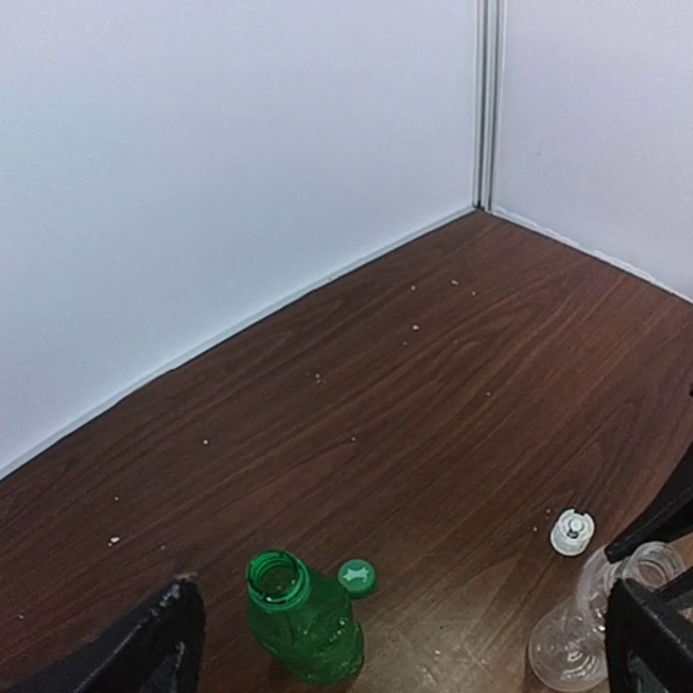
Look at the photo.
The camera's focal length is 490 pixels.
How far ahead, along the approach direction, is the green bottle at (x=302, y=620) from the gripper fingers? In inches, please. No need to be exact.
3 inches
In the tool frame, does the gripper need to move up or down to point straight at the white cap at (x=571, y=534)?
down
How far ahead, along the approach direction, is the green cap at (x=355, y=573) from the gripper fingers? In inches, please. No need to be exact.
8 inches
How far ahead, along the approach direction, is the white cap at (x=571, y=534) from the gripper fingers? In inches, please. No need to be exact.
8 inches
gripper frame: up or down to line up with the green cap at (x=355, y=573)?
down
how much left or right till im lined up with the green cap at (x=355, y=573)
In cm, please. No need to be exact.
left 4 centimetres
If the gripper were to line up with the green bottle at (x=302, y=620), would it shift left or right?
left
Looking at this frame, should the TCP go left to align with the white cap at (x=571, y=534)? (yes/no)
no
